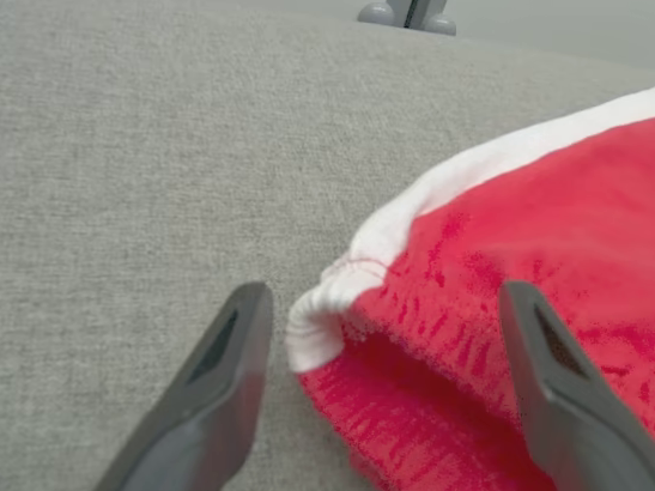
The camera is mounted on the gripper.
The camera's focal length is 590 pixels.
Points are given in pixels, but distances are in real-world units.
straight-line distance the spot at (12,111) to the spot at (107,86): 3.2 cm.
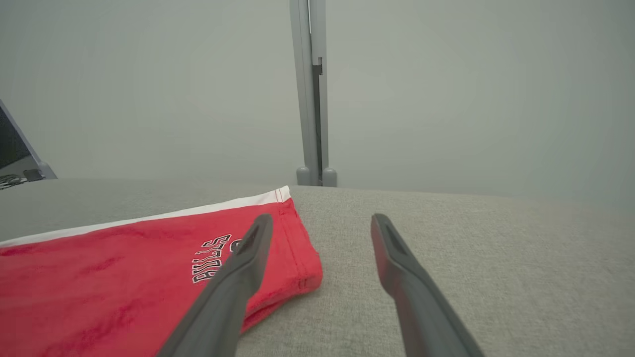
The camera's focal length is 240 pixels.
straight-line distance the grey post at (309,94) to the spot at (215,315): 58.3 cm.
